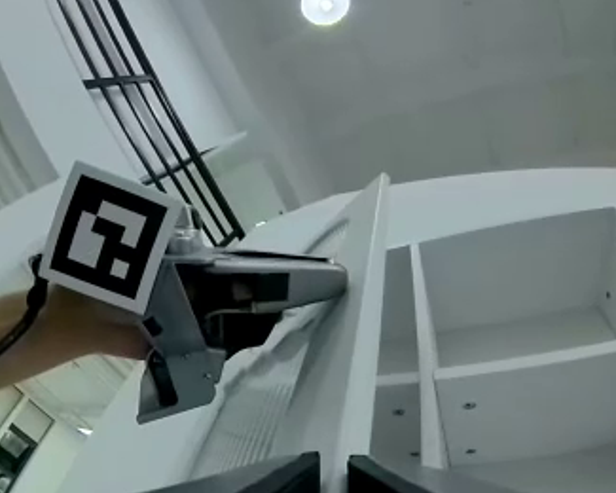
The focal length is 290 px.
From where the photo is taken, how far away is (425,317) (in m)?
0.345

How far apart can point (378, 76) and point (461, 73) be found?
122.9 centimetres

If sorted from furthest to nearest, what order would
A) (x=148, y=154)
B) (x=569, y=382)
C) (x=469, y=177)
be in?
(x=148, y=154), (x=469, y=177), (x=569, y=382)

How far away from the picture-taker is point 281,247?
1.817 m

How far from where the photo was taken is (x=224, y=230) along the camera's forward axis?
2739 millimetres

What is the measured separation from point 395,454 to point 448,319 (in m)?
0.338

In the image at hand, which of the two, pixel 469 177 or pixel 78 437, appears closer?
pixel 469 177

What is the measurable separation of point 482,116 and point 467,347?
4729 mm

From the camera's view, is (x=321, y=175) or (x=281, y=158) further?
(x=321, y=175)

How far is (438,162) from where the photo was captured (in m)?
4.513

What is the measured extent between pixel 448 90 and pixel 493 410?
16.167ft

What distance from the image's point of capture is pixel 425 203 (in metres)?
1.463

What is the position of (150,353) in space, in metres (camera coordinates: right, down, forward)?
(-0.116, 0.072, 0.186)

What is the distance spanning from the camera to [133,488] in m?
0.585

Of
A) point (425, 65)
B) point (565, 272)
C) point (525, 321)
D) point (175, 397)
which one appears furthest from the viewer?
point (425, 65)

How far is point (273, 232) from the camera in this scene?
7.417 feet

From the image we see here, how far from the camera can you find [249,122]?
3858 mm

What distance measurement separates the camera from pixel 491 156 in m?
4.170

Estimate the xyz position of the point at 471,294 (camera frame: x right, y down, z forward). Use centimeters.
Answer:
(34.0, 8.9, 54.0)

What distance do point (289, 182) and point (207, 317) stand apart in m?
3.907

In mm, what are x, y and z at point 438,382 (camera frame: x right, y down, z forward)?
(135, 134, 252)

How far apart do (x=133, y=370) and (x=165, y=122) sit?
212.3 centimetres
